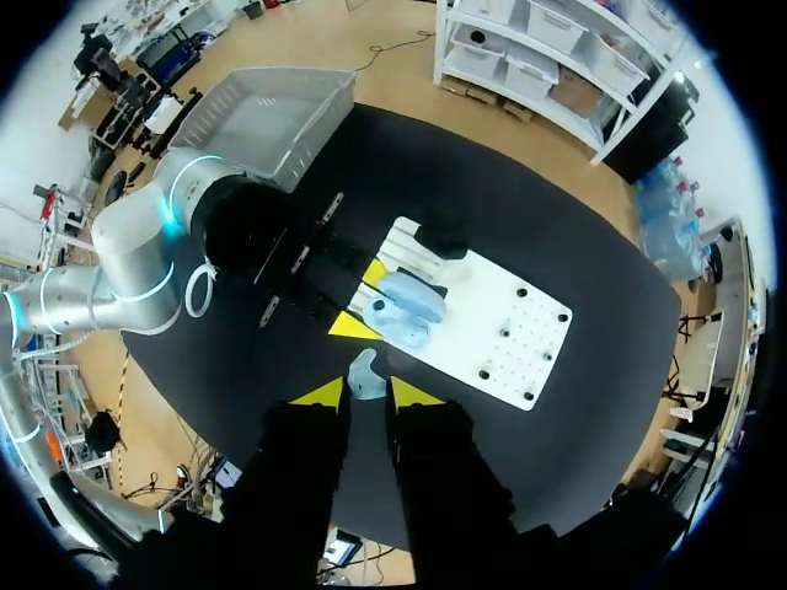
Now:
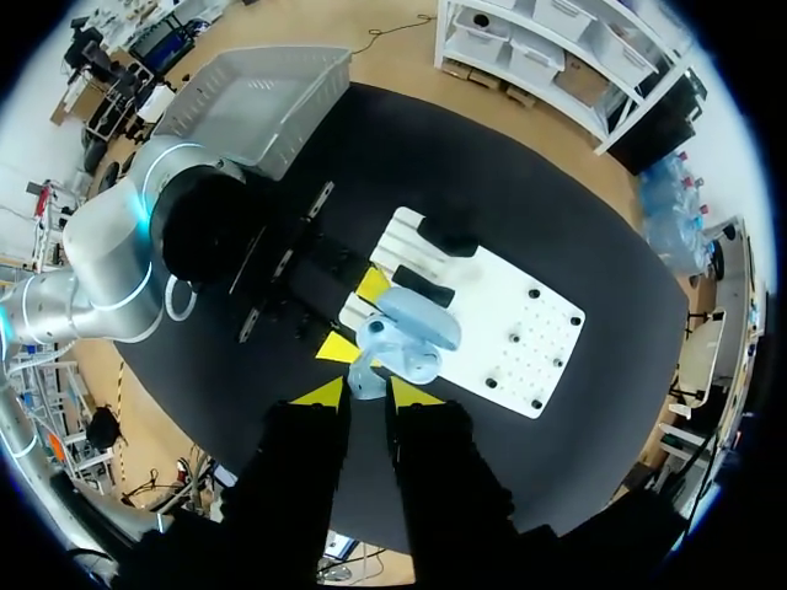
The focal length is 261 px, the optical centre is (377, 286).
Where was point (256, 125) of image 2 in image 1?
[269, 142]
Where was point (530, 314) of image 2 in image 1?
[519, 311]
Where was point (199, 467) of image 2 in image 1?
[200, 471]
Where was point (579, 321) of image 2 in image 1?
[567, 318]
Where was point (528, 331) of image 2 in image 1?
[517, 327]
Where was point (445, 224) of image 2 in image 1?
[439, 231]
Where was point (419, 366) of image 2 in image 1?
[412, 333]
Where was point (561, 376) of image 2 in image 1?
[551, 370]
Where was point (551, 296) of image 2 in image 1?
[538, 295]
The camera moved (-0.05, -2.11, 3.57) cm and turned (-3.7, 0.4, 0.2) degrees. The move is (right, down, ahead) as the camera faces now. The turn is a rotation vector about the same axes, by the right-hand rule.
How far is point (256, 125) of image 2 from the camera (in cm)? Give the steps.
Match in image 1: (269, 142)
Lens distortion: too large to triangulate
Depth by eye ≈ 34.8 cm
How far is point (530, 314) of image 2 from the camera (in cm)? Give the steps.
Match in image 1: (519, 311)
Lens distortion: too large to triangulate
Depth by eye ≈ 28.0 cm
